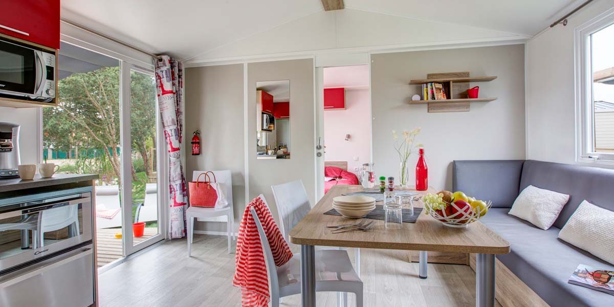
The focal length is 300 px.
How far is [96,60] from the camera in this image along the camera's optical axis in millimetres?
2891

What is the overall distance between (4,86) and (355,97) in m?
5.05

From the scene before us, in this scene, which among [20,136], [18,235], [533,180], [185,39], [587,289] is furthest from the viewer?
[185,39]

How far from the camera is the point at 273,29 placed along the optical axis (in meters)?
3.66

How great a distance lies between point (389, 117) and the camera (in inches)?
135

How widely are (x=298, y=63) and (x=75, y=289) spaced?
298 cm

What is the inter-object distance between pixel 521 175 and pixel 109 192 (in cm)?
417

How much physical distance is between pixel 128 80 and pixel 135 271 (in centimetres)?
194

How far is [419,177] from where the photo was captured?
2.18m

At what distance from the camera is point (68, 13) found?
8.04 feet

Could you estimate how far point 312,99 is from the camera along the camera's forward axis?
362 centimetres

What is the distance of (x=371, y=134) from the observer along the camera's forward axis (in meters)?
3.46

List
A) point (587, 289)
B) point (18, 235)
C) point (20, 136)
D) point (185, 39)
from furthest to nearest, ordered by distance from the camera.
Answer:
point (185, 39) → point (20, 136) → point (18, 235) → point (587, 289)

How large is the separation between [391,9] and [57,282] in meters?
3.73

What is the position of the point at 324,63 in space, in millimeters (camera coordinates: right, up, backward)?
(210, 1077, -3574)

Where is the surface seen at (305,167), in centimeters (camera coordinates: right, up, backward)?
(-2, -17, -367)

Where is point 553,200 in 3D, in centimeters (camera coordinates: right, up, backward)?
(189, -36, -230)

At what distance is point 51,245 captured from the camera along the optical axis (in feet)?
6.22

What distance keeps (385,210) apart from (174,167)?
305 cm

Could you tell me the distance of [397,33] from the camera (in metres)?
3.36

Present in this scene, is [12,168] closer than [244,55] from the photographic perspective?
Yes

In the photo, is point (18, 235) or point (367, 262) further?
point (367, 262)

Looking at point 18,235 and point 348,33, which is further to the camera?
point 348,33
